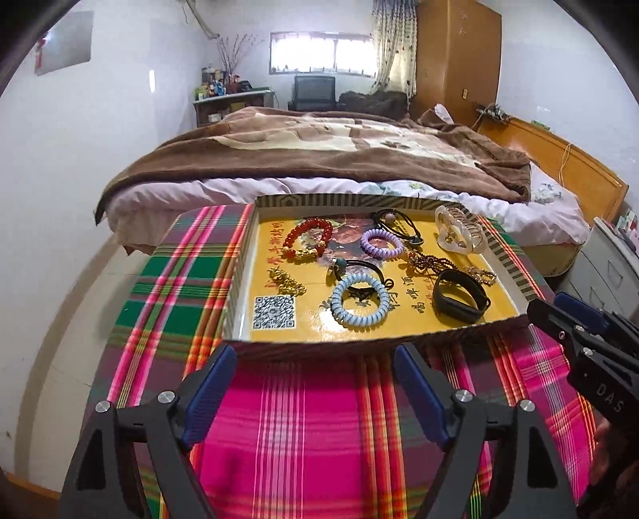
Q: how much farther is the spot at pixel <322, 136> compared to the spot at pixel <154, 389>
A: From the viewpoint, the spot at pixel <322, 136> is farther than the spot at pixel <154, 389> by approximately 73.2 cm.
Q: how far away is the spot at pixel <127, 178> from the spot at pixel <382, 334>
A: A straight line from the spot at pixel <382, 334> to the spot at pixel <127, 178> would be 72.4 cm long.
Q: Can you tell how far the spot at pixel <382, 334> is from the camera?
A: The spot at pixel <382, 334> sits 20.6 cm from the camera.
